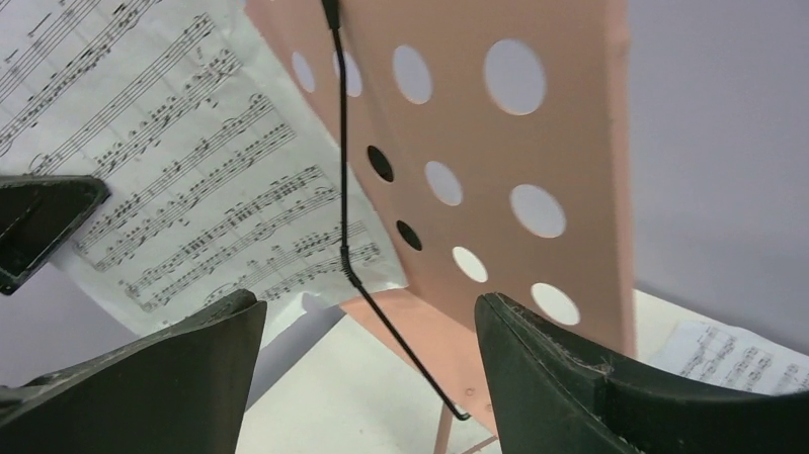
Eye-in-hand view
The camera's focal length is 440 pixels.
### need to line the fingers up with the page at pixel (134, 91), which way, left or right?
Left.

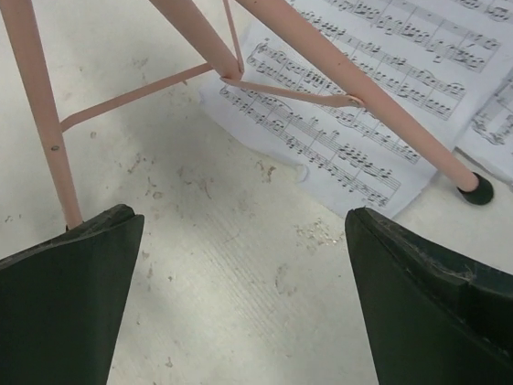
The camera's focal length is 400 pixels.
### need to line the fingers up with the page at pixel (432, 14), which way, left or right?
Right.

